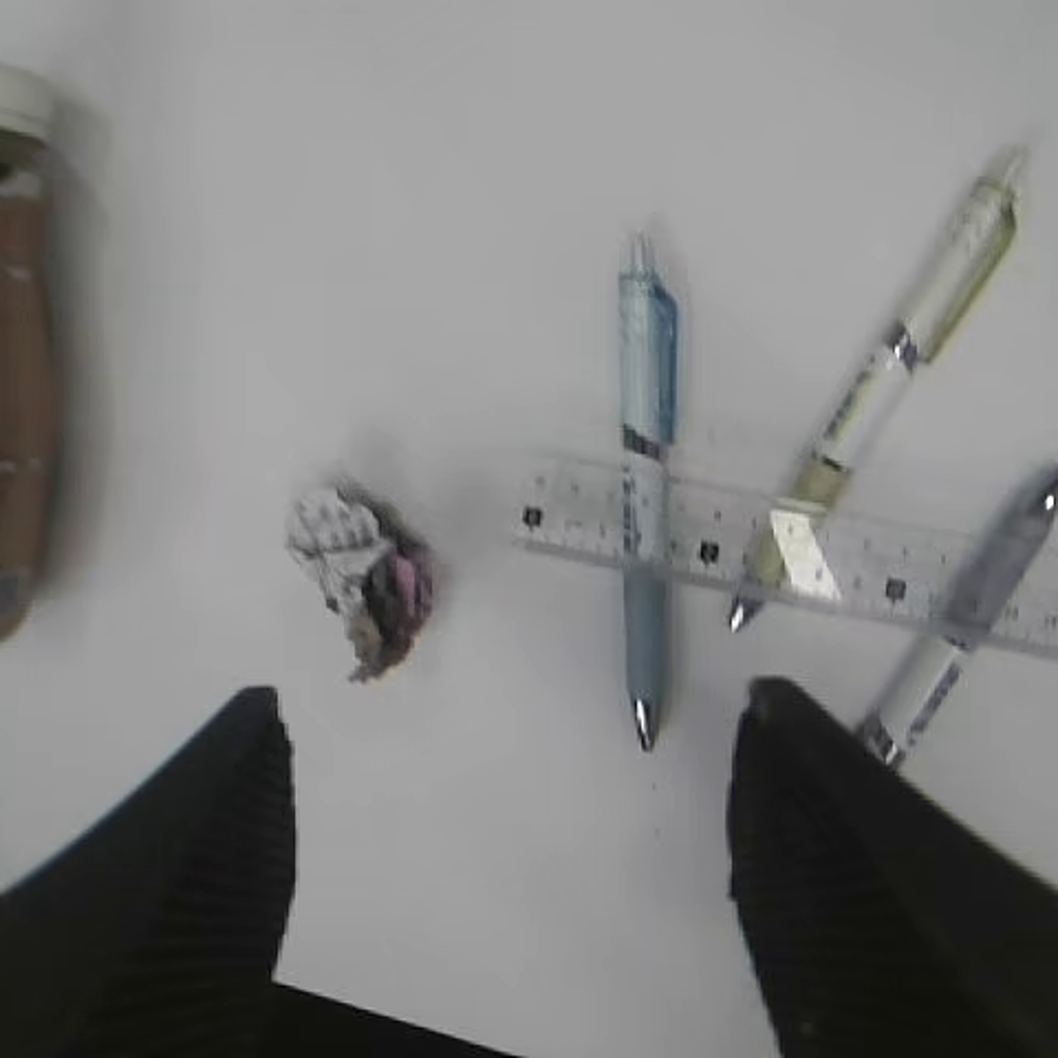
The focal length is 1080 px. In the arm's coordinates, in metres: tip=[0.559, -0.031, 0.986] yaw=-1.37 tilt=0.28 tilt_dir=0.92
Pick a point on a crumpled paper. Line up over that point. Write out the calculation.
Crumpled paper: at (362, 578)
Spot straight below the gripper: (619, 437)
Error right in the image ≈ -0.069 m
Error up in the image ≈ -0.038 m
Image right, in the arm's axes = (cos(yaw), sin(yaw)) = (cos(-1.37), sin(-1.37)) = (0.199, -0.980)
Image up, in the arm's axes = (-sin(yaw), cos(yaw)) = (0.980, 0.199)
Move = error right × image right + error up × image up = -0.069 × (0.199, -0.980) + (-0.038) × (0.980, 0.199) = (-0.051, 0.060) m
New position = tip + move = (0.559, -0.031) + (-0.051, 0.060) = (0.508, 0.029) m
Length of the move = √((-0.051)² + 0.060²) = 0.079 m
Lined up before the move (within 0.02 m)? 0.079 ≥ 0.02, so no
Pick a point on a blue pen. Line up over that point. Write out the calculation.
Blue pen: at (644, 488)
Spot straight below the gripper: (619, 437)
Error right in the image ≈ 0.008 m
Error up in the image ≈ -0.013 m
Image right, in the arm's axes = (cos(yaw), sin(yaw)) = (cos(-1.37), sin(-1.37)) = (0.199, -0.980)
Image up, in the arm's axes = (-sin(yaw), cos(yaw)) = (0.980, 0.199)
Move = error right × image right + error up × image up = 0.008 × (0.199, -0.980) + (-0.013) × (0.980, 0.199) = (-0.011, -0.010) m
New position = tip + move = (0.559, -0.031) + (-0.011, -0.010) = (0.548, -0.041) m
Length of the move = √((-0.011)² + (-0.010)²) = 0.015 m
Lined up before the move (within 0.02 m)? 0.015 < 0.02, so yes
